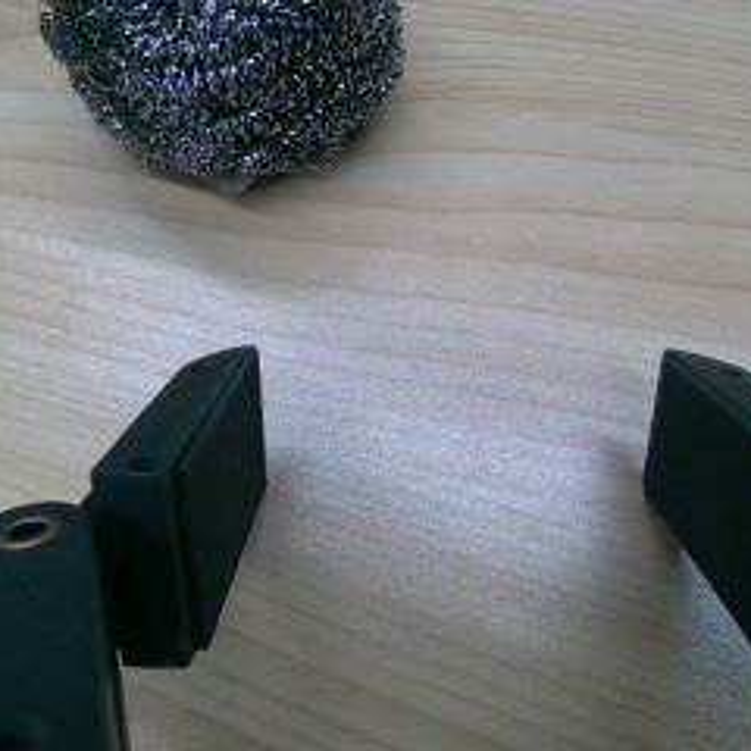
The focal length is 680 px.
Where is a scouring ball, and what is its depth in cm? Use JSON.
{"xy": [236, 86], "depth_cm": 11.3}
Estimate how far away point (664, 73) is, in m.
0.157
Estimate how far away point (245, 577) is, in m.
0.102
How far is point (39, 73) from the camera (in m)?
0.154
